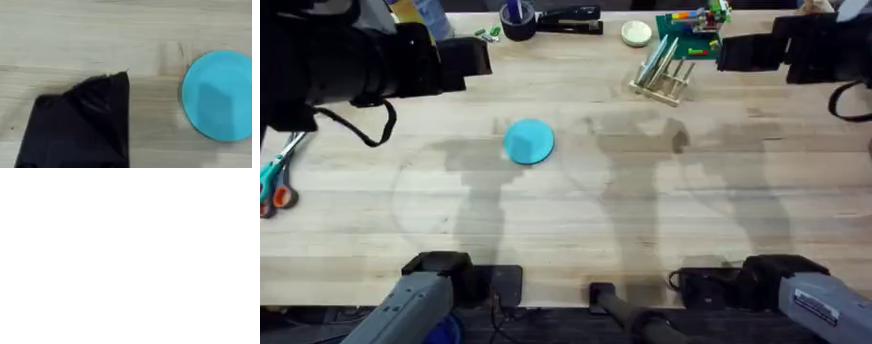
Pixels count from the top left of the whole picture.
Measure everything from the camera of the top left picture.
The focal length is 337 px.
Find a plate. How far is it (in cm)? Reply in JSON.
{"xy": [225, 97], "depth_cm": 43.1}
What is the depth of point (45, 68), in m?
0.425
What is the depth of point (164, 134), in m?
0.423
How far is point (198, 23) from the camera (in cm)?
44.9
